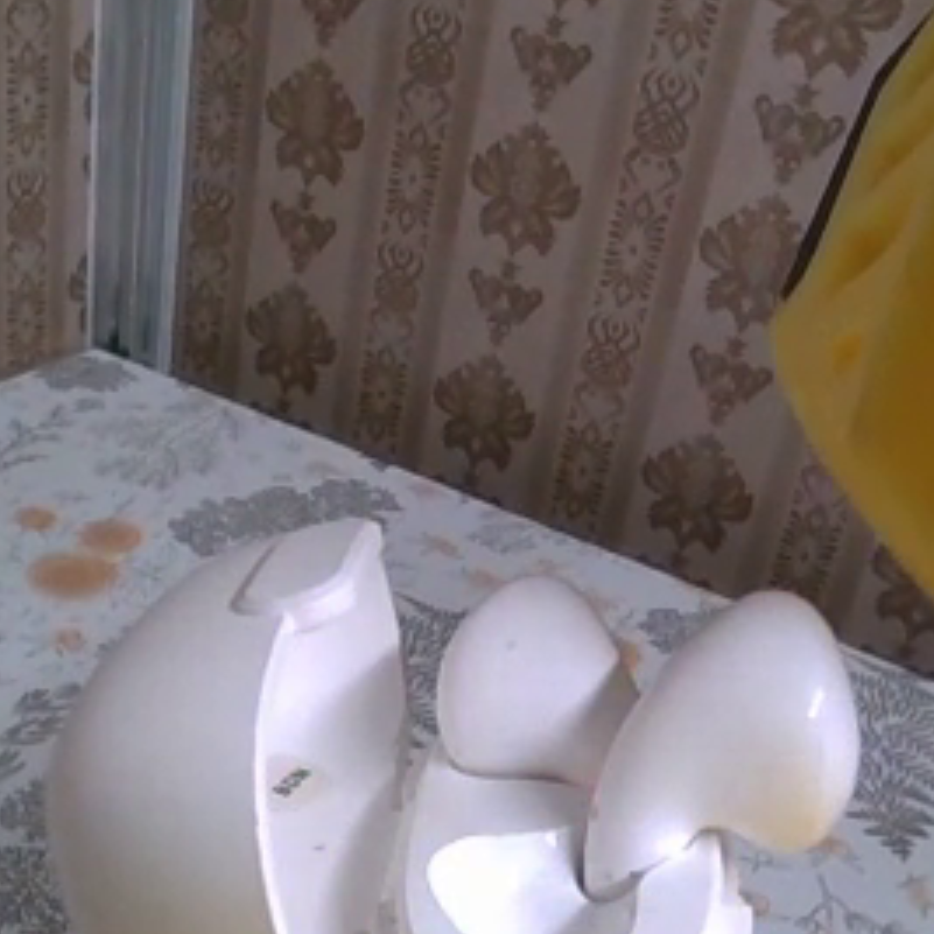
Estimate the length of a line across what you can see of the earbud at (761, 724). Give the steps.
Physical size ≈ 1.5 cm
Opposite edges: (604, 765), (852, 702)
Size in the image = √((852 − 604)² + (765 − 702)²) = 256 px
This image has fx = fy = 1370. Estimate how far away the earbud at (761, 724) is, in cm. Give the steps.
Depth = focal length × physical size ÷ size in the image = 1370 × 1.5 ÷ 256 = 8.0 cm
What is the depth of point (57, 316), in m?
0.867
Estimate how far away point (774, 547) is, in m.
0.778
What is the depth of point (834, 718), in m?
0.075
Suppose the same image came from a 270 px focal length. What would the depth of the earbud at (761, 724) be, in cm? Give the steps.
Depth = focal length × physical size ÷ size in the image = 270 × 1.5 ÷ 256 = 1.6 cm
